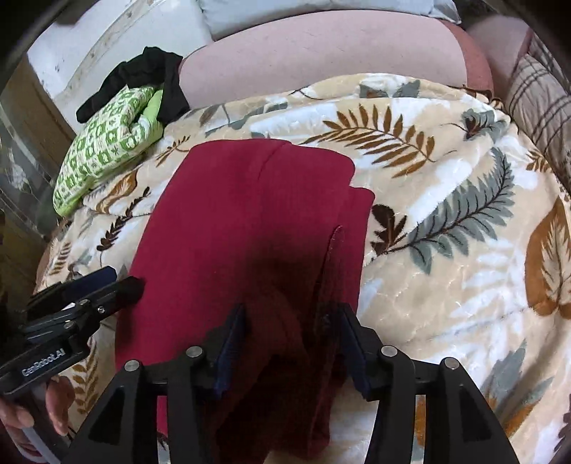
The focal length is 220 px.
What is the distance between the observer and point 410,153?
0.660ft

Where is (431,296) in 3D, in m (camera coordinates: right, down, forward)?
(0.104, 0.032, 0.132)

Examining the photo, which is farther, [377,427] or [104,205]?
[104,205]

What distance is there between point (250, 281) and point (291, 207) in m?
0.052

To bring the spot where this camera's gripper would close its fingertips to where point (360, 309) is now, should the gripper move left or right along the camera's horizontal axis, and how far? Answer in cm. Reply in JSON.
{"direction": "right", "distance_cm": 5.1}

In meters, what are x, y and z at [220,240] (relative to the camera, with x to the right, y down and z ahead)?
(-0.043, -0.008, 0.137)

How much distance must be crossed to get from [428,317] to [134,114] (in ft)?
2.173

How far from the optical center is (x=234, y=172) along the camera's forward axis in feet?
0.534

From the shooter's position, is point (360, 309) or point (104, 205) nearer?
point (360, 309)

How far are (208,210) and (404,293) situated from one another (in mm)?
155

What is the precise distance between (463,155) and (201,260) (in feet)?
0.878

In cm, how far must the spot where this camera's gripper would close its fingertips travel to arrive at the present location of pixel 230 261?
4.7

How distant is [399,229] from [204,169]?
174 mm

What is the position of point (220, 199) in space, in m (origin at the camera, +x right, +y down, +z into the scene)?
(-0.050, -0.039, 0.154)

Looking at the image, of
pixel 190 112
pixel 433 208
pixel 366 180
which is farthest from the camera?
pixel 190 112

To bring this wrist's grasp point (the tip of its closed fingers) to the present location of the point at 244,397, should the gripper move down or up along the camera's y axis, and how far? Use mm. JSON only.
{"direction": "down", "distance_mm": 39}

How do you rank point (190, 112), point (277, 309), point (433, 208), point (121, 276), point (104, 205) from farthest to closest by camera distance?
point (190, 112) → point (104, 205) → point (121, 276) → point (433, 208) → point (277, 309)

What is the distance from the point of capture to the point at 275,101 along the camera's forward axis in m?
0.339

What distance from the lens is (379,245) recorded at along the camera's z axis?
16.1 cm

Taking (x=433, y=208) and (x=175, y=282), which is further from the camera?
(x=433, y=208)

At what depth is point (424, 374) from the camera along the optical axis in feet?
0.205

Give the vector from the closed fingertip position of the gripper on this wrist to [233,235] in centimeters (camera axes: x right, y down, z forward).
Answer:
(-3.5, -4.8, 0.7)

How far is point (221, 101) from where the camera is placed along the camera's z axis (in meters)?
0.371

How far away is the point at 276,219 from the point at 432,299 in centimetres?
12.4

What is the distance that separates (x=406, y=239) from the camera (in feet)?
0.531

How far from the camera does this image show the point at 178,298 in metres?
0.125

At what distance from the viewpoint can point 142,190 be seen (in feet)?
1.118
